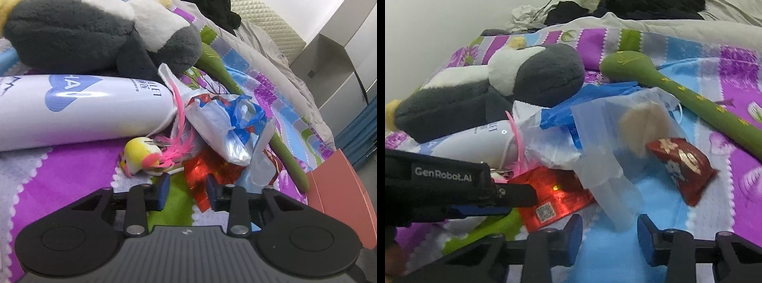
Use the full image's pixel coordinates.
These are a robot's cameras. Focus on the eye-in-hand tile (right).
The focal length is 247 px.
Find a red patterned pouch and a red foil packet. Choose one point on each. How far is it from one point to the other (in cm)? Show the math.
Red patterned pouch: pixel (684, 161), depth ≈ 19.8 cm
Red foil packet: pixel (555, 198), depth ≈ 21.0 cm
Difference in the image plane ≈ 11.4 cm
Depth difference = 21.0 - 19.8 = 1.2 cm
Distance = √(difference in the image plane² + depth difference²) = √(11.4² + 1.2²) = 11.5 cm
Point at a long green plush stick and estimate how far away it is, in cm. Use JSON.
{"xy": [714, 115], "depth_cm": 27.6}
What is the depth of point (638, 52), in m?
0.494
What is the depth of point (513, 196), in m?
0.165
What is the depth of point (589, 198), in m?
0.212
